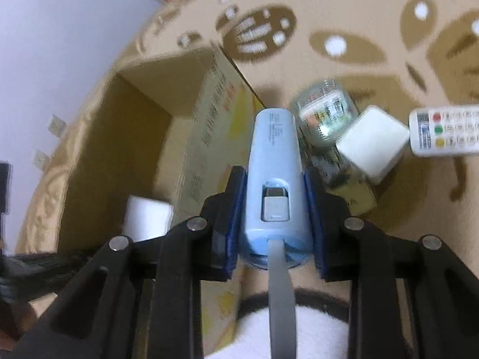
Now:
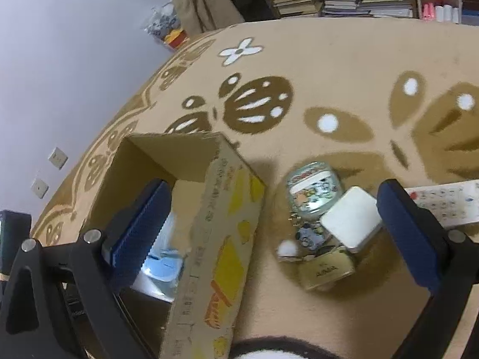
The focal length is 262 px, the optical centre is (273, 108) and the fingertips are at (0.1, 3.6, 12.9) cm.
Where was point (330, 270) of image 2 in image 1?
[349, 204]
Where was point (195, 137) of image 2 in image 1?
[189, 55]
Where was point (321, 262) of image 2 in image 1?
[338, 195]
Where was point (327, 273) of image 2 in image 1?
[346, 207]
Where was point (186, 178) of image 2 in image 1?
[181, 114]
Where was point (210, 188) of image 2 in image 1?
[207, 104]
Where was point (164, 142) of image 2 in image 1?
[156, 70]
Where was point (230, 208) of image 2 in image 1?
[231, 132]
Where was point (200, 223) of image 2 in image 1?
[195, 145]
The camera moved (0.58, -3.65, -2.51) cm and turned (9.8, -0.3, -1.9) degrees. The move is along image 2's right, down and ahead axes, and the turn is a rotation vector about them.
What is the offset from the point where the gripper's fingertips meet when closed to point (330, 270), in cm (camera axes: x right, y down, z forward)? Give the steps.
Match in image 1: (349, 204)
Lens distortion: too large to triangulate
Depth by eye: about 19.5 cm
Right of the camera: about 5.1 cm
Down from the camera: about 14.3 cm
From the fingertips = (right, down, depth) - fingertips = (5.1, 14.3, 19.5) - (0.1, 3.6, 12.9) = (5.0, 10.7, 6.6) cm
If I closed now, would that point be between the fingertips? no
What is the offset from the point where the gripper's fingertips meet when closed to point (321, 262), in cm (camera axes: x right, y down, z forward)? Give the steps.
Match in image 1: (338, 195)
Lens distortion: too large to triangulate
Depth by eye: about 20.4 cm
Right of the camera: about 4.4 cm
Down from the camera: about 14.0 cm
From the fingertips = (right, down, depth) - fingertips = (4.4, 14.0, 20.4) - (0.1, 3.6, 12.9) = (4.3, 10.4, 7.5) cm
If I closed now, would that point be between the fingertips? no
